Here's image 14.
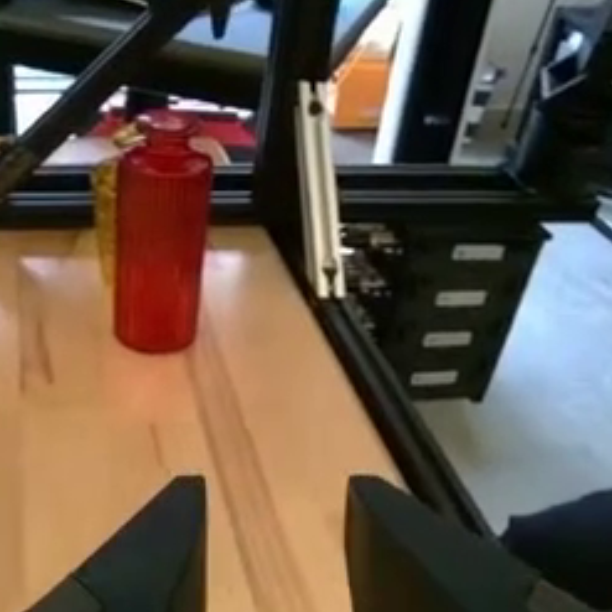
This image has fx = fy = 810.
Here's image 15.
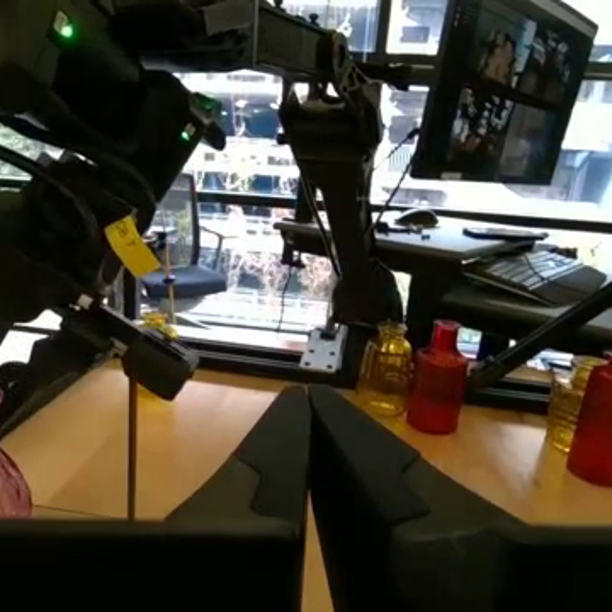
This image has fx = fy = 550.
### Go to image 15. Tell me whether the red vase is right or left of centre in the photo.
Right.

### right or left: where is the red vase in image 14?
Left.

